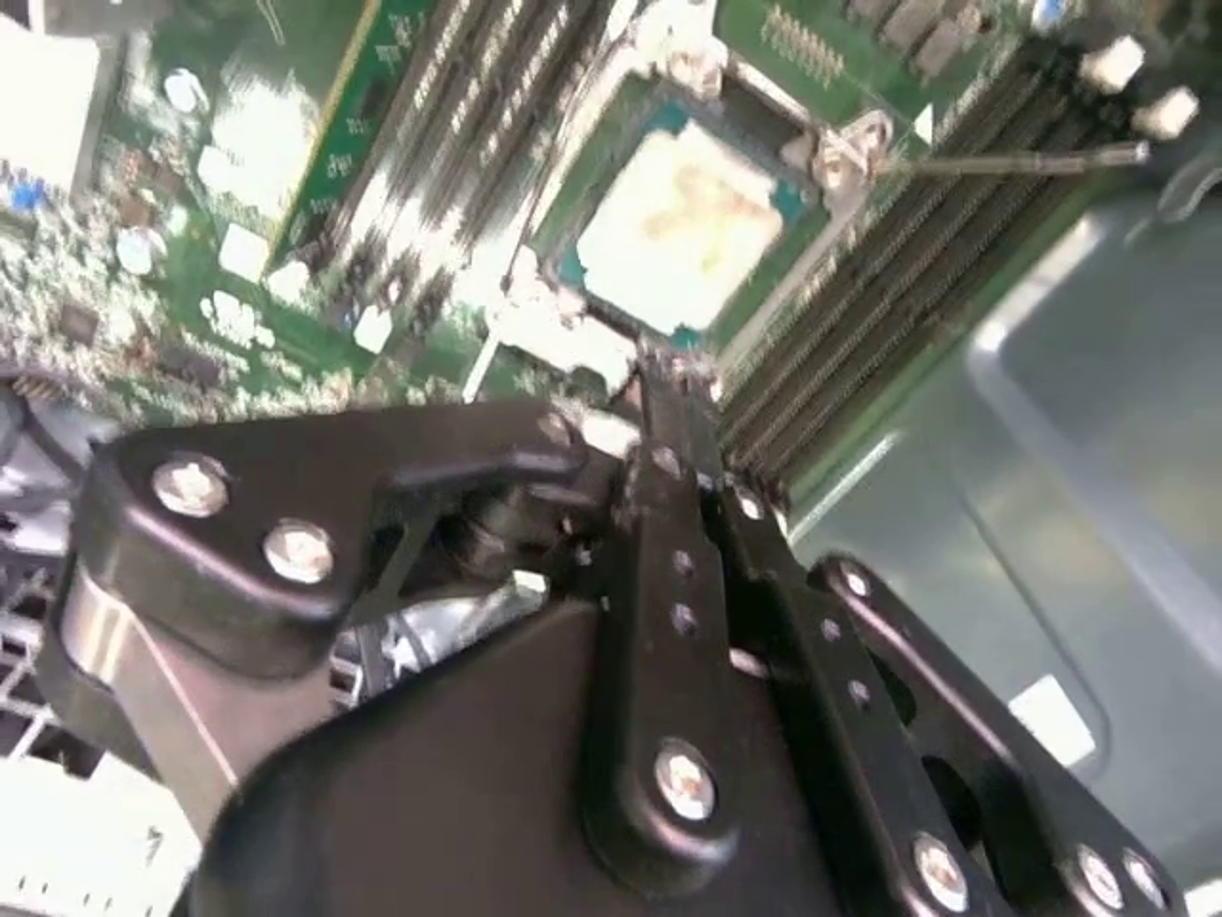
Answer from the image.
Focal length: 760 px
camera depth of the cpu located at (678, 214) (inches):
8
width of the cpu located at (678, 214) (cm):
4
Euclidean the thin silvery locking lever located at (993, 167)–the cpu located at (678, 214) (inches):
3
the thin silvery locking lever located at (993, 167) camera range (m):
0.19
